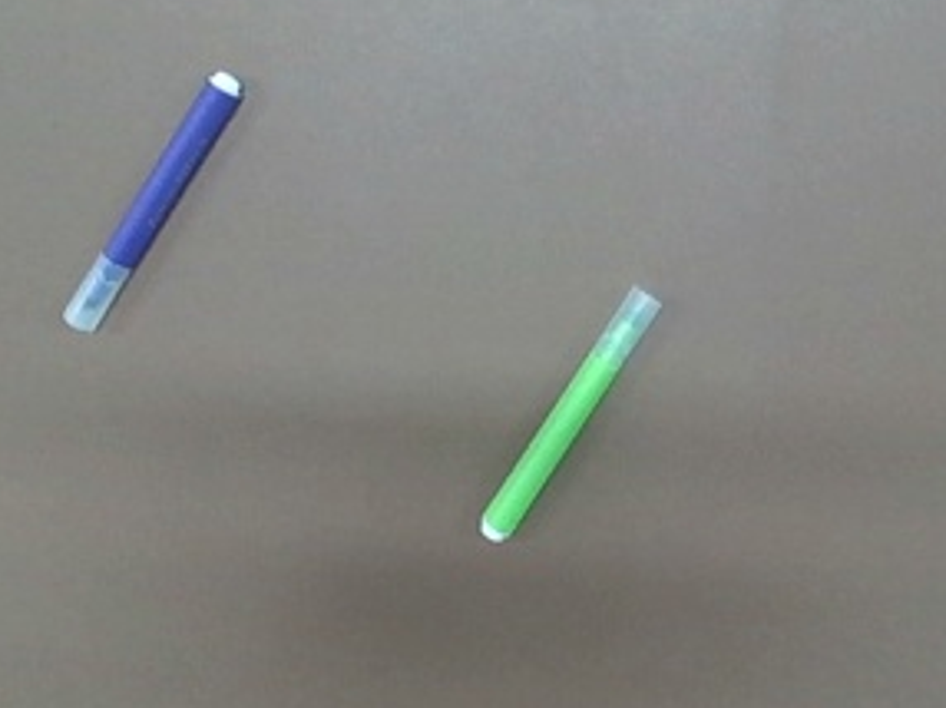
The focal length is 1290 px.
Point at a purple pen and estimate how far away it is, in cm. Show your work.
Position in the image: (219, 94)
Endpoints: (76, 329), (231, 78)
Span in pixels = √((231 - 76)² + (329 - 78)²) = 295 px
Physical span ≈ 13.4 cm
Distance = focal length · physical span / span in pixels = 1290 · 13.4 / 295 = 58.6 cm
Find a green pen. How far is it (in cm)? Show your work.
Position in the image: (640, 309)
Endpoints: (487, 538), (649, 296)
Span in pixels = √((649 - 487)² + (538 - 296)²) = 291 px
Physical span ≈ 13.1 cm
Distance = focal length · physical span / span in pixels = 1290 · 13.1 / 291 = 58.1 cm
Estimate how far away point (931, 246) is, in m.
0.558
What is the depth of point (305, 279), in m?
0.572
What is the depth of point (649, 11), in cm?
54.7
